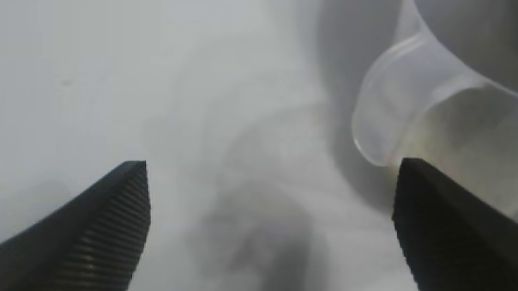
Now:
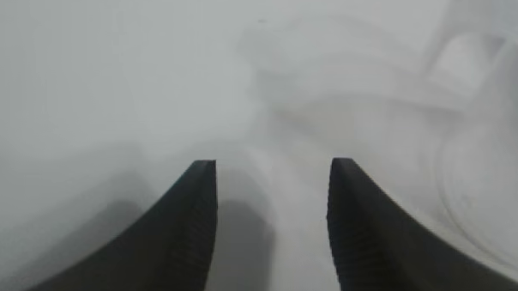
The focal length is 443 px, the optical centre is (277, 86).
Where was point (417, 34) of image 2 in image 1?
[224, 50]
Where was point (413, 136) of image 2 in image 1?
[240, 157]
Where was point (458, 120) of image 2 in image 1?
[280, 125]
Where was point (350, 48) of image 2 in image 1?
[159, 86]
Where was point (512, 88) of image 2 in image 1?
[323, 76]
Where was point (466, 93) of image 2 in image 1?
[283, 94]
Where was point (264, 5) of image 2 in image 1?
[54, 68]
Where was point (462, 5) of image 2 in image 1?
[262, 8]
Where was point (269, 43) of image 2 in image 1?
[67, 108]
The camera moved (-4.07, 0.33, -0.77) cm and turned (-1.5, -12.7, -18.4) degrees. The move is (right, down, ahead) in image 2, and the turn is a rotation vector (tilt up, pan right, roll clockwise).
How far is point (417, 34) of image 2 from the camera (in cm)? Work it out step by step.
Match in image 1: (224, 50)
Lens distortion: small
Without the rotation = (224, 50) rotated by (1.5, 12.7, 18.4) degrees = (337, 39)
Shift in x = 337 − 417 = -80 px
Pixels from centre = 337 − 277 = 60 px
Depth = (focal length × move right − pixels from centre × move ahead) / shift = (443 × (-4.07) − 60 × (-0.77)) / (-80) = (-1803.01 − (-46.2)) / (-80) = -1756.81 / (-80) = 22.0 cm
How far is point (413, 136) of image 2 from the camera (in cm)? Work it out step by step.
Match in image 1: (240, 157)
Lens distortion: small
Without the rotation = (240, 157) rotated by (1.5, 12.7, 18.4) degrees = (318, 146)
Shift in x = 318 − 413 = -95 px
Pixels from centre = 318 − 277 = 41 px
Depth = (focal length × move right − pixels from centre × move ahead) / shift = (443 × (-4.07) − 41 × (-0.77)) / (-95) = (-1803.01 − (-31.57)) / (-95) = -1771.44 / (-95) = 18.6 cm
